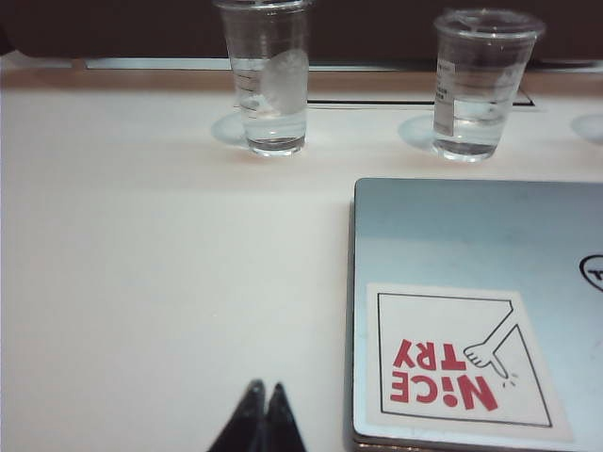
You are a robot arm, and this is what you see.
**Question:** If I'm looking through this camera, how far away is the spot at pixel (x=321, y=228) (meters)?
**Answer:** 0.349 meters

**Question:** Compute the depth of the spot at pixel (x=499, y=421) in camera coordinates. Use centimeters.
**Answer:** 19.6 centimeters

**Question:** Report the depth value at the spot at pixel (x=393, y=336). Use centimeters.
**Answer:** 23.4 centimeters

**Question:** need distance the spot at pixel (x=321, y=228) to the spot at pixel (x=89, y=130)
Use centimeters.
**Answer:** 34.6 centimeters

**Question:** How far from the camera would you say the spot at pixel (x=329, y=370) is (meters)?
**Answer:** 0.242 meters

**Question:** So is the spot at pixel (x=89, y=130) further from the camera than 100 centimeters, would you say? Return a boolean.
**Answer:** False

